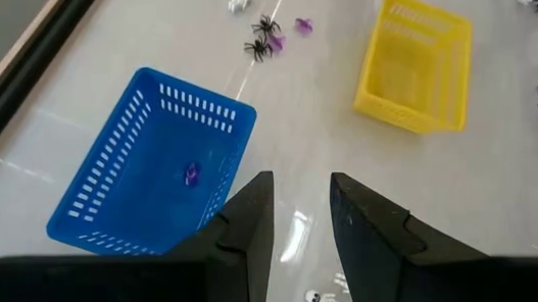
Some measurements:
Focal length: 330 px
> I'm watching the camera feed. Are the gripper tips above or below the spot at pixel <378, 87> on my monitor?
below
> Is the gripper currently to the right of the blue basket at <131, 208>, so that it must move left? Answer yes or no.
yes
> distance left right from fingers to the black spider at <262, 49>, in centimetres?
2.4 left
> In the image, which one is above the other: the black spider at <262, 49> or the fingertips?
the black spider at <262, 49>
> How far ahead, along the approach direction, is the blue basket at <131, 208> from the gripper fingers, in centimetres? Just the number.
16.1
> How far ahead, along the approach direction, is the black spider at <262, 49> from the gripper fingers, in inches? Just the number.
11.8
